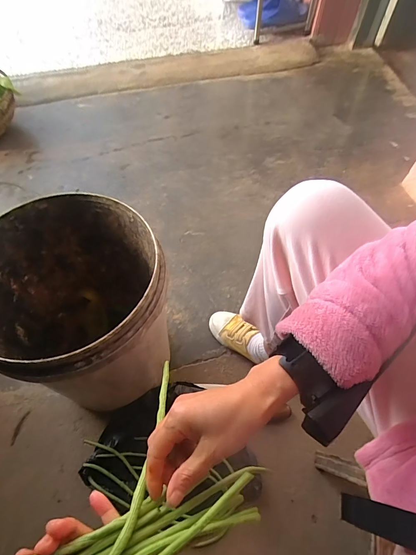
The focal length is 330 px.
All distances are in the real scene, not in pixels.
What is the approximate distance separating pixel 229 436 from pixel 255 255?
81.1cm

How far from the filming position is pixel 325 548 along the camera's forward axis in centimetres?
57.9

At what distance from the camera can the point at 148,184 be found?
4.277ft

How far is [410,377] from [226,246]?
0.669 metres

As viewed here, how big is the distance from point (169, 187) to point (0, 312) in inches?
30.83

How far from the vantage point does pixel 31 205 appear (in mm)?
625

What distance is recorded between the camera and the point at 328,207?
15.77 inches

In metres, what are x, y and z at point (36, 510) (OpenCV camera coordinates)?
(-0.372, 0.505, 0.635)

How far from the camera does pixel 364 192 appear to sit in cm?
128.1

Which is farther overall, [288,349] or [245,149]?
[245,149]

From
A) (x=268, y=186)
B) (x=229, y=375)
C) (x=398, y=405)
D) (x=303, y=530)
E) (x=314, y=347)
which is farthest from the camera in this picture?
(x=268, y=186)

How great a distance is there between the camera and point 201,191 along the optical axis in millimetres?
1217

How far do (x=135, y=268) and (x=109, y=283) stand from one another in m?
0.086

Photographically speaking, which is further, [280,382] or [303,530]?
[303,530]

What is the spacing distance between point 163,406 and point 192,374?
43.1 centimetres

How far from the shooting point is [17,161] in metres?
1.641

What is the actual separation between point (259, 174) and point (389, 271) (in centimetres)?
102.3

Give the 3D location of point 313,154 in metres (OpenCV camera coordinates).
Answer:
(0.412, -0.470, 1.390)

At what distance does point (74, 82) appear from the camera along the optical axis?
232.6 centimetres

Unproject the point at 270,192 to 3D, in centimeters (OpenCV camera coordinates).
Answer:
(21.7, -28.6, 121.3)

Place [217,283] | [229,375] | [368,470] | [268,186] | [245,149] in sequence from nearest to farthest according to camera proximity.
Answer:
[368,470] < [229,375] < [217,283] < [268,186] < [245,149]

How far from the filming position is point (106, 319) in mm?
863

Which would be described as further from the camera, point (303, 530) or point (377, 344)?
point (303, 530)
